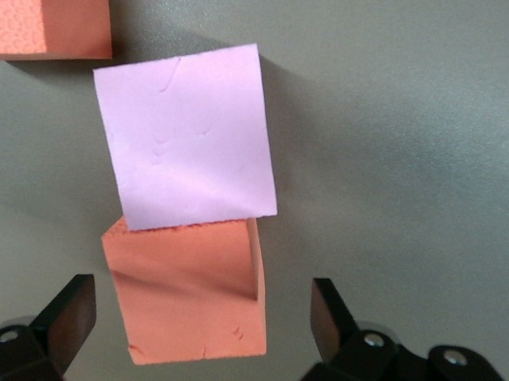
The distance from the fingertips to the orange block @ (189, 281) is 2.0 cm.
